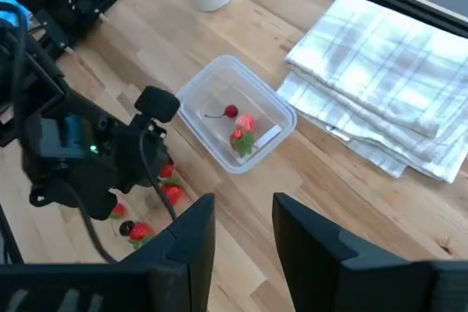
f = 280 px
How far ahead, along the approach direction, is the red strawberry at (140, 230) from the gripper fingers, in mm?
261
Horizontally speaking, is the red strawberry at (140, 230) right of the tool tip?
no
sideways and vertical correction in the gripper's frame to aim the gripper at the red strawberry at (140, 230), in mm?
left 130, then down 197
